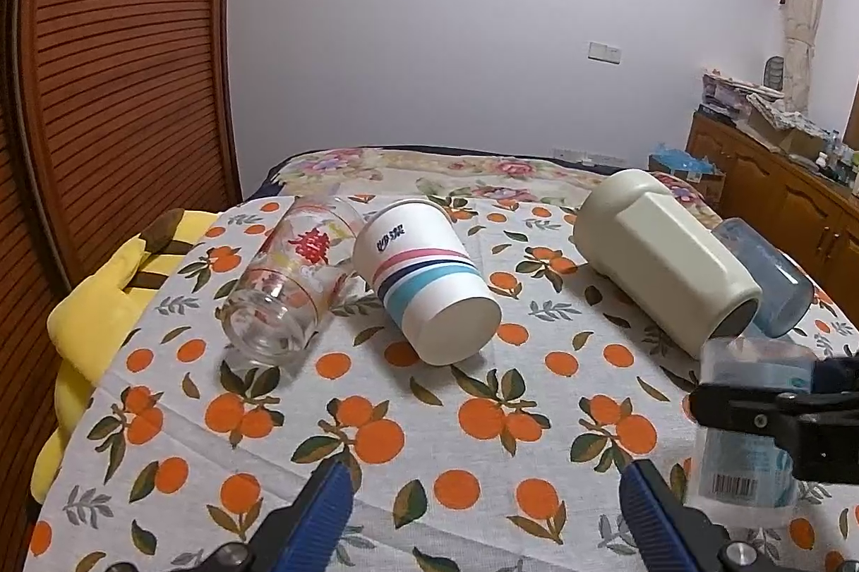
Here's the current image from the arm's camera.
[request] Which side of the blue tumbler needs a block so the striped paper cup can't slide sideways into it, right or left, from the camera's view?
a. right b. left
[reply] b
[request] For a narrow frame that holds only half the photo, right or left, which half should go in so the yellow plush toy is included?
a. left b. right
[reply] a
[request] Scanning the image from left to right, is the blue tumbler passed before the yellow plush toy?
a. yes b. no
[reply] b
